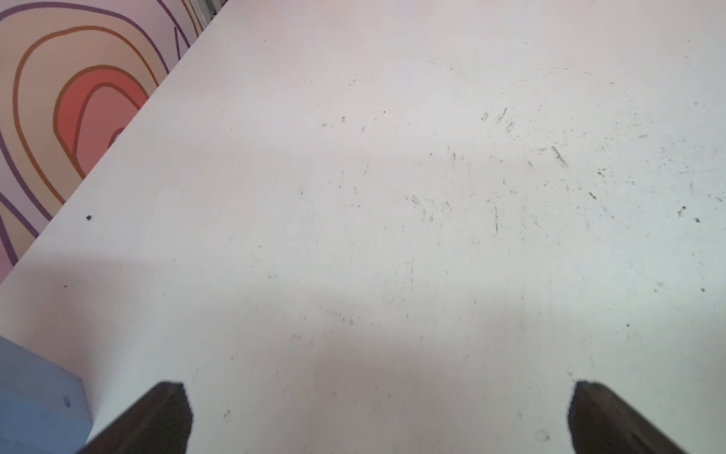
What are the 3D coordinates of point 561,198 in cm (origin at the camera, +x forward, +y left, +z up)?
(21.2, -10.5, 1.5)

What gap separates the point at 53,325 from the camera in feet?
0.723

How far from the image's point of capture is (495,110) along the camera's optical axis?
0.256m

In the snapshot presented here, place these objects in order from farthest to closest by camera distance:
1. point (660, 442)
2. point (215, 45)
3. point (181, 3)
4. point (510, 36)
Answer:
point (181, 3) → point (215, 45) → point (510, 36) → point (660, 442)

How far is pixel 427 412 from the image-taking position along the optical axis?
0.553 ft

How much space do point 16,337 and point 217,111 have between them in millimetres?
171

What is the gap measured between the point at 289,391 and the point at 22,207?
25.5cm

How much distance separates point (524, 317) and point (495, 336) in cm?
1.6

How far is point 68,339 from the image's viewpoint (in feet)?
0.702

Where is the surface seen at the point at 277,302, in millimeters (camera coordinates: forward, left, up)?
(206, 41, -33)

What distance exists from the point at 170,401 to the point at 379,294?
0.111 meters

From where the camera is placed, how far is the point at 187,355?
0.651 ft

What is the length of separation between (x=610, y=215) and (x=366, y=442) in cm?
15.2

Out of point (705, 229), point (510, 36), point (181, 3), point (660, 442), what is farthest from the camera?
point (181, 3)

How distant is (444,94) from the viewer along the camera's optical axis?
0.274 metres

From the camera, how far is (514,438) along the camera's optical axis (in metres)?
0.159

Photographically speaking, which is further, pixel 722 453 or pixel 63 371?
pixel 63 371

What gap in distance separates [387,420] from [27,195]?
299 mm

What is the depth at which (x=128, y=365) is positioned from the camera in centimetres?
20.1

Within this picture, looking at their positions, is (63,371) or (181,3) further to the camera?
(181,3)

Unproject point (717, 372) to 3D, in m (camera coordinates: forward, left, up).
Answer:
(0.158, -0.136, -0.051)

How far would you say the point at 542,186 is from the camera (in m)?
0.218
